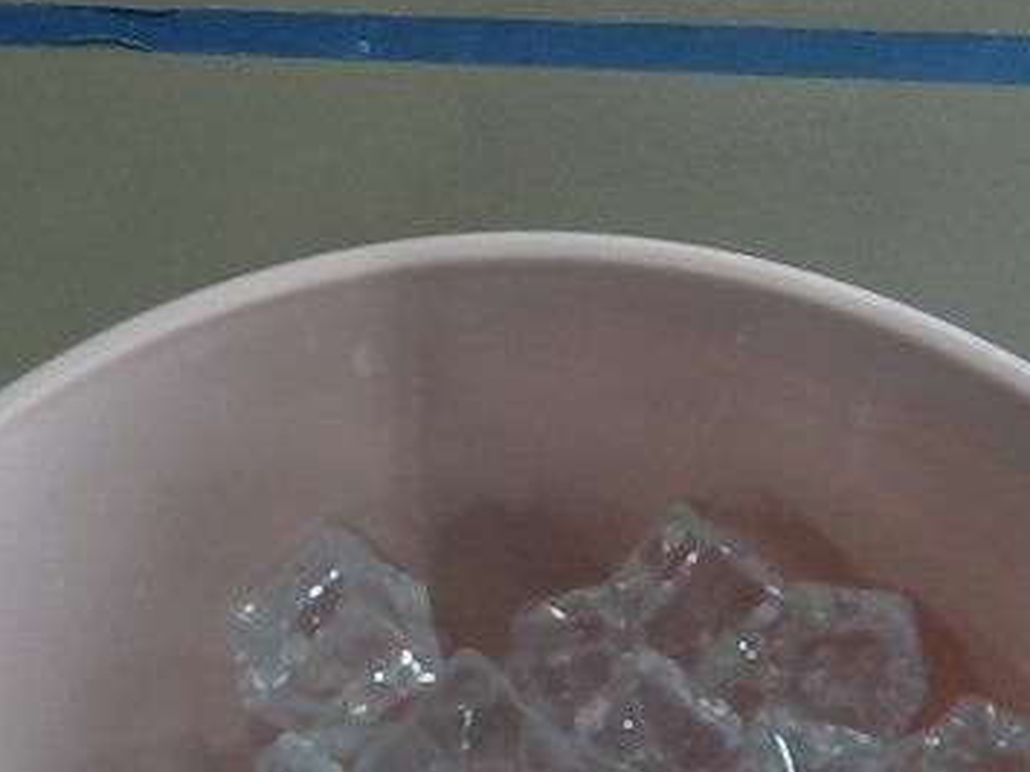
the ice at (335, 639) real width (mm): 30
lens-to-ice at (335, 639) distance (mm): 198
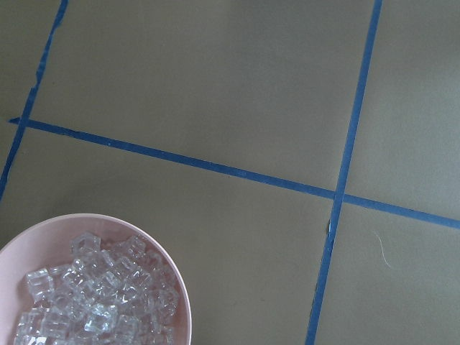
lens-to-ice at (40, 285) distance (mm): 347
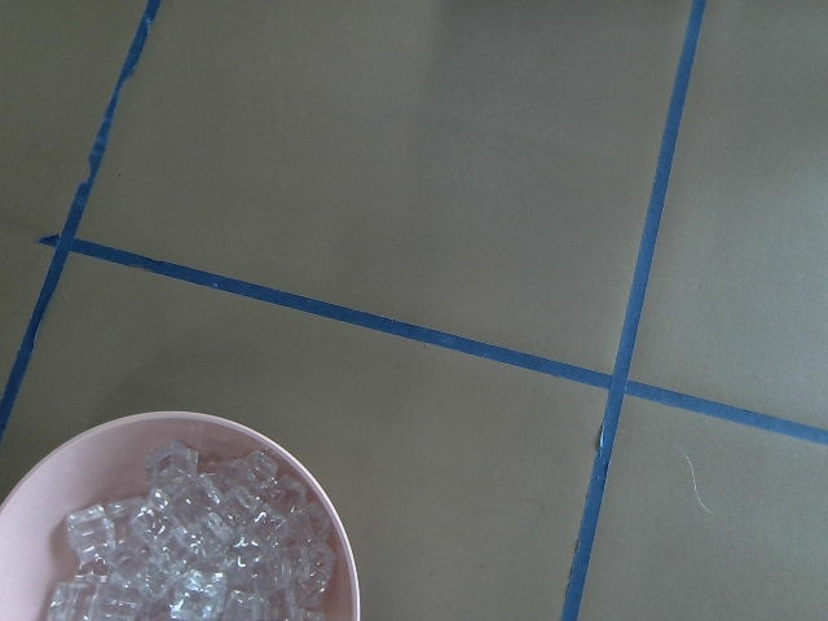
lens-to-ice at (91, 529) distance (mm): 354
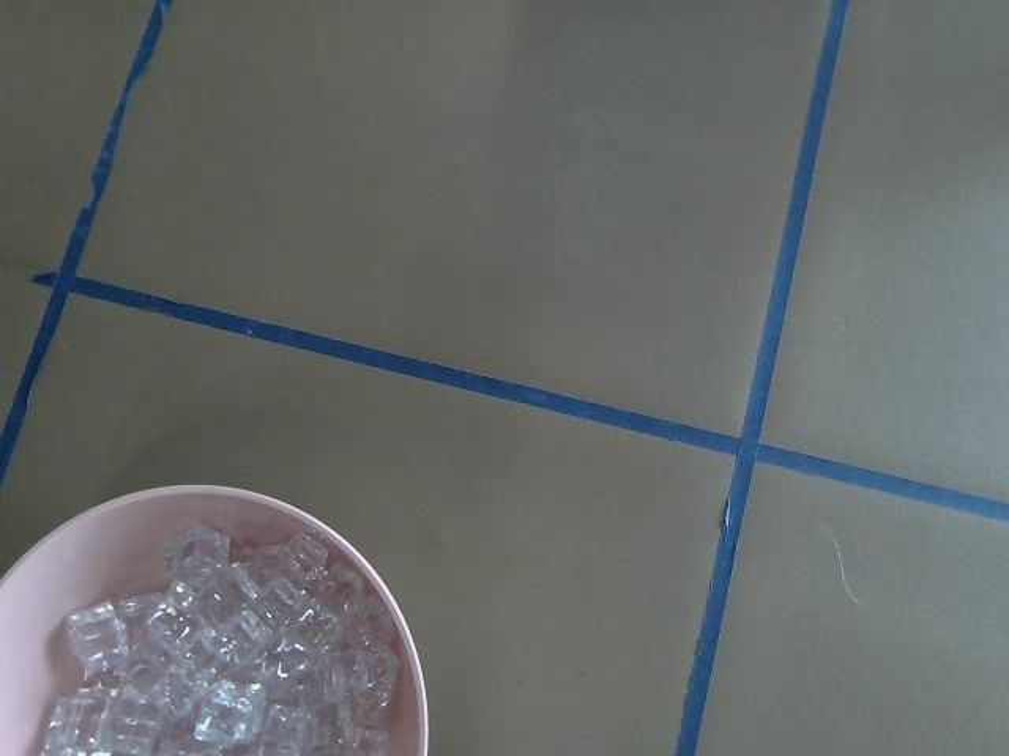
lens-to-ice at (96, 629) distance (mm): 350
